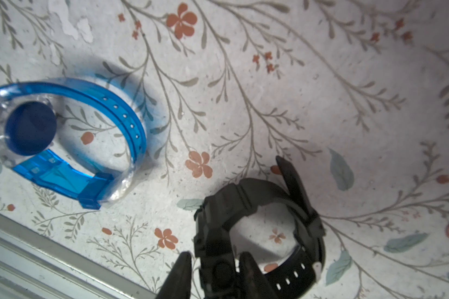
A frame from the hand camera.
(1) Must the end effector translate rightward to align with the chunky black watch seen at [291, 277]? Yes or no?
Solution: yes
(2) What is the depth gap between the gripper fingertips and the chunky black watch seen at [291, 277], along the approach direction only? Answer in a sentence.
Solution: Looking down the gripper's axis, the fingertips are behind the chunky black watch seen at [291, 277] by 0.9 cm.
